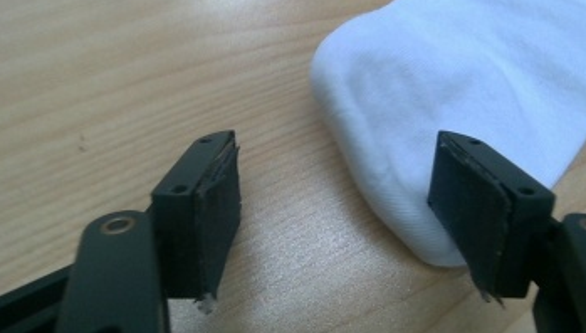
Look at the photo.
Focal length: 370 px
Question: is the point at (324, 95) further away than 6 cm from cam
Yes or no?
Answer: Yes.

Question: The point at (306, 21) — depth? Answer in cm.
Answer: 14.4

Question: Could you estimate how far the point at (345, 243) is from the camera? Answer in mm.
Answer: 103

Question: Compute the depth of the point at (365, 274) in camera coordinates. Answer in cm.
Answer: 9.9

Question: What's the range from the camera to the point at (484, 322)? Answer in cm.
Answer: 9.2

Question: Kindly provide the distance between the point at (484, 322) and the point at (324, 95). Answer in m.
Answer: 0.075

